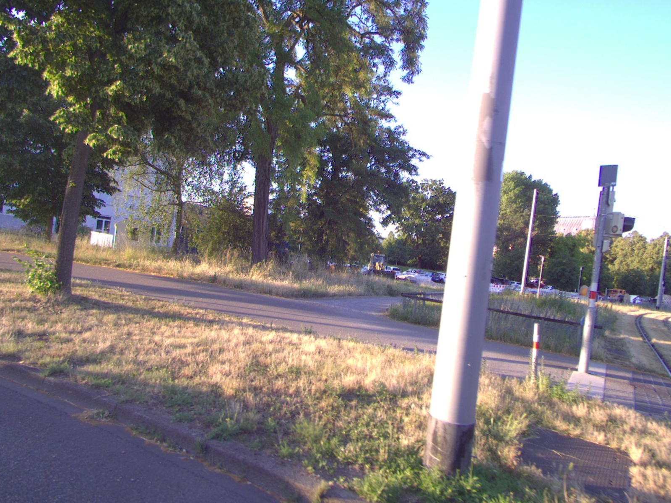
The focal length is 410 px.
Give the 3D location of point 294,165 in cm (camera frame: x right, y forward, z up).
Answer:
(-114, 1155, 230)

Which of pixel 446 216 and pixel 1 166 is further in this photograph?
pixel 446 216

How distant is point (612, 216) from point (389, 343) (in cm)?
488

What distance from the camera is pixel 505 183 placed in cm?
293

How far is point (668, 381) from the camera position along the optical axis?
820 cm

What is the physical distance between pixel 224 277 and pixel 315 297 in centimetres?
345

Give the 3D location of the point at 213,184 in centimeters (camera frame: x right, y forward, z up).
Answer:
(-684, 2353, 362)

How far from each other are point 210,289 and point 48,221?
1155 cm

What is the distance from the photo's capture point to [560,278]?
73055 mm

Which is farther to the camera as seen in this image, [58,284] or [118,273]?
[118,273]

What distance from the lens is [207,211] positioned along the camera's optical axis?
2409 cm

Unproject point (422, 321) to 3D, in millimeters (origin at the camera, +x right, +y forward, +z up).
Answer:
(2351, 11137, -1834)

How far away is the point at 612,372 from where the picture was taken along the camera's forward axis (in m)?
8.33

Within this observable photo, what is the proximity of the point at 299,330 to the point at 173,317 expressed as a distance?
2.48m

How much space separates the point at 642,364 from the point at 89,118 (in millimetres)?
11733

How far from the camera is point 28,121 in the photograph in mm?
16409

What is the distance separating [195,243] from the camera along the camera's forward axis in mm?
26859

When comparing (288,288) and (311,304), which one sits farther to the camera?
(288,288)

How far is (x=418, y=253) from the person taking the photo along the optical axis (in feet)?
219

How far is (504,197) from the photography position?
295 centimetres

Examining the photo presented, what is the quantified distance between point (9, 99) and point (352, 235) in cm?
1743

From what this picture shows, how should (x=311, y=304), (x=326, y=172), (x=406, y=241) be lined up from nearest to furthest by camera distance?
(x=311, y=304) < (x=326, y=172) < (x=406, y=241)

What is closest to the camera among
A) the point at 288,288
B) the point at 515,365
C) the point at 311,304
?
the point at 515,365
